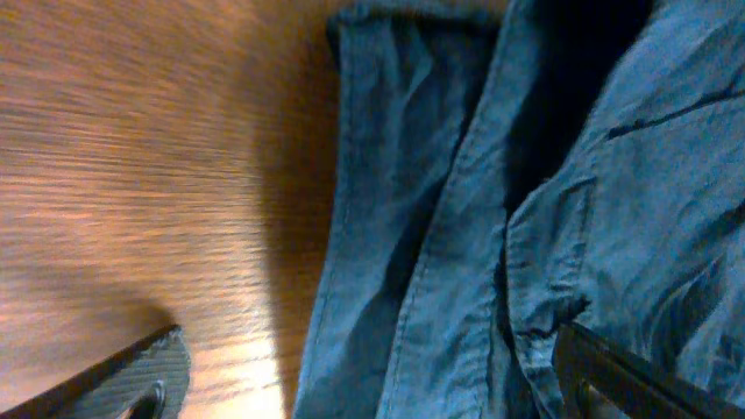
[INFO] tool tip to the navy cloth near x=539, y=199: 3.2 in
